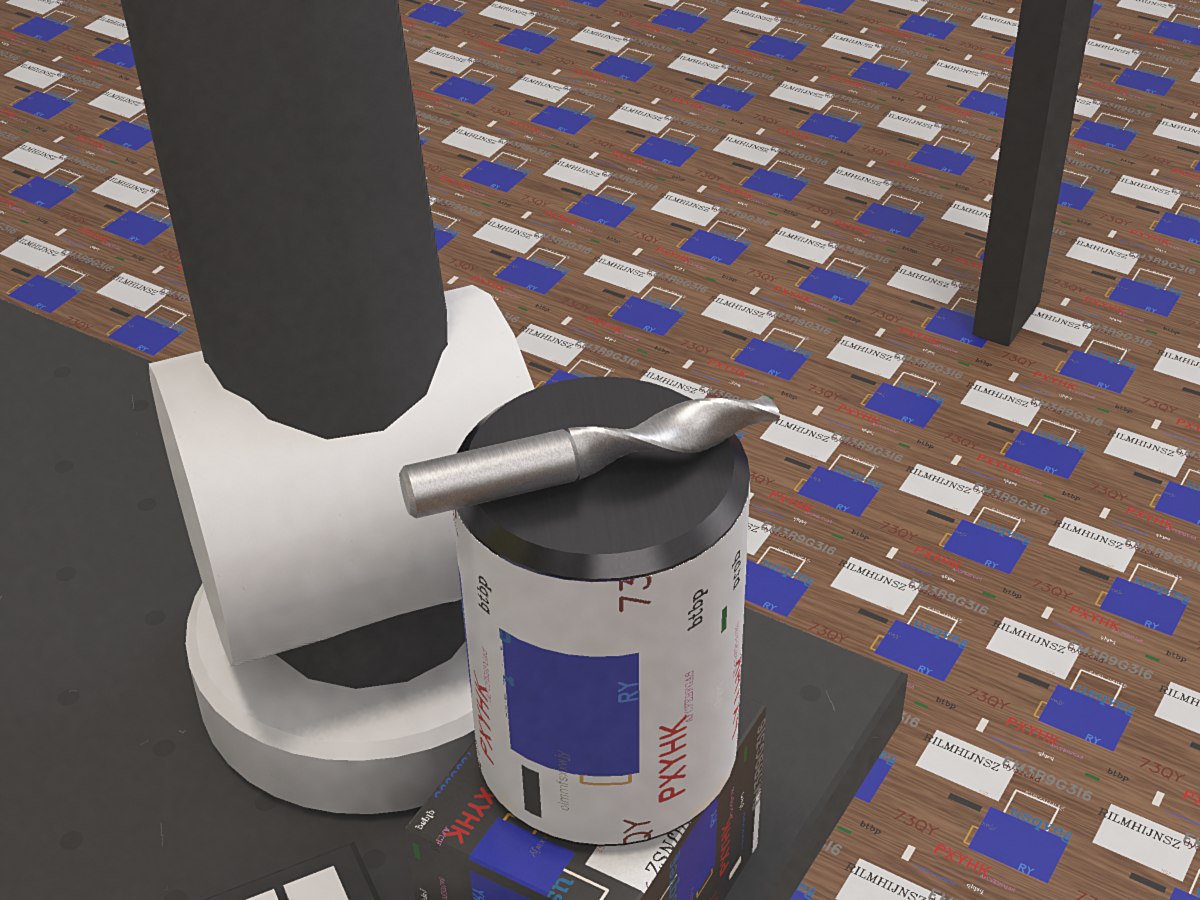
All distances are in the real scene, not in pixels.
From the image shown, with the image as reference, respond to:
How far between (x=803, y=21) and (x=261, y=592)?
6.974 feet

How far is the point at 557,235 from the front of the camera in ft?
6.94

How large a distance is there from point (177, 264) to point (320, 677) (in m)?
1.59

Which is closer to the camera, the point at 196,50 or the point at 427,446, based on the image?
the point at 196,50

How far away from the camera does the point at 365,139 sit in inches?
19.03

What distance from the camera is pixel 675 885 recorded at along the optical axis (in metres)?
0.50

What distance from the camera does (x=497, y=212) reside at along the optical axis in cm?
215.4

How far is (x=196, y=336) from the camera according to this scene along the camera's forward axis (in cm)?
197.8

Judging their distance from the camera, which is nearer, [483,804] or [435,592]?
[483,804]

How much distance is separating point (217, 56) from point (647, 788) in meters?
0.22

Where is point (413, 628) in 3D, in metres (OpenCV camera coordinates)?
(-0.059, 0.056, 0.564)

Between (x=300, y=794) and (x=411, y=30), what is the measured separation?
6.764 feet

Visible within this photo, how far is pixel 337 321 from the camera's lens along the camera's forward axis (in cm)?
49.9

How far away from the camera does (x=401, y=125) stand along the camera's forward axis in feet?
1.62

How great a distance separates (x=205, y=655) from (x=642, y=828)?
0.18 metres

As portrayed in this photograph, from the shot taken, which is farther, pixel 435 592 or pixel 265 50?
pixel 435 592

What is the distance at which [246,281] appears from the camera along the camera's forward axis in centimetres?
49.3

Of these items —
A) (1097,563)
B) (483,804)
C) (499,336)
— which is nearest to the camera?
(483,804)

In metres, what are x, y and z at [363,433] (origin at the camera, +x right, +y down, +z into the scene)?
(-0.069, -0.005, 0.517)

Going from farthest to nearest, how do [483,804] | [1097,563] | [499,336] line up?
[1097,563], [499,336], [483,804]

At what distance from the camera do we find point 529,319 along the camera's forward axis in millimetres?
1990

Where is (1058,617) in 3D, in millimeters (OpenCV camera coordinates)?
(420, 154, 1633)
